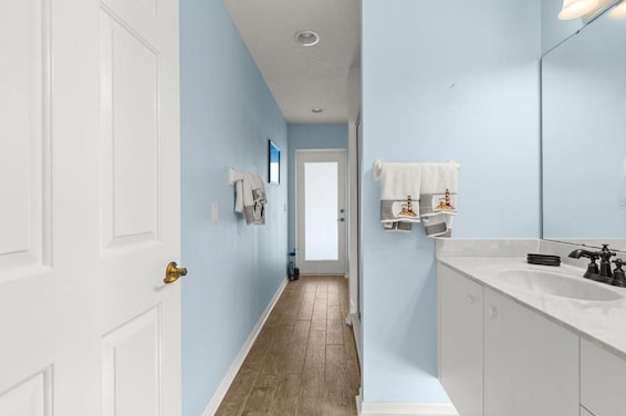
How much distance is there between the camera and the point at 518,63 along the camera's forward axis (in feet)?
5.83

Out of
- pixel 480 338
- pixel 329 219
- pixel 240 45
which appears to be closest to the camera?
pixel 480 338

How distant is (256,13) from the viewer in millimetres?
2221

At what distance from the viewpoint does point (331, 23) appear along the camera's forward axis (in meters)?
2.35

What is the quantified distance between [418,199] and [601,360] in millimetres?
1065

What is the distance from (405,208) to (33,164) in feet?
4.84

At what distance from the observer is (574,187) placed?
5.17 feet

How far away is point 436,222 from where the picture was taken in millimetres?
1734

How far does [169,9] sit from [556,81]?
1.79 metres

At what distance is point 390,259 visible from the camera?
1.82 m

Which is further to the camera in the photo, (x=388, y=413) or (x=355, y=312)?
(x=355, y=312)

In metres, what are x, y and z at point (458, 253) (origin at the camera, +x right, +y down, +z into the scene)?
(0.78, 0.24, 1.78)

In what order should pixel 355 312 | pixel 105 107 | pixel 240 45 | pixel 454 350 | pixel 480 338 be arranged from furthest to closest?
pixel 355 312 > pixel 240 45 > pixel 454 350 > pixel 480 338 > pixel 105 107

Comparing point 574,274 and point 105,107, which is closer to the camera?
point 105,107

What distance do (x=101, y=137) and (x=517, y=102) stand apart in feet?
6.27

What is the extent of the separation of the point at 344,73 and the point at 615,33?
7.20 feet

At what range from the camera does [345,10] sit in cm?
218

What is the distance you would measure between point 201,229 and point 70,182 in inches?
43.9

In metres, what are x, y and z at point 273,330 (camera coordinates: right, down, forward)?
(-0.35, 1.10, 3.07)

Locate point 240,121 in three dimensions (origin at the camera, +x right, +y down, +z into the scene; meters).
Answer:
(-0.53, -0.64, 2.49)

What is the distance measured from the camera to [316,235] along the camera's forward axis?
5.44 metres

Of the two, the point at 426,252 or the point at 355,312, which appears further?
the point at 355,312

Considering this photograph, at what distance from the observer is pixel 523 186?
1.79m
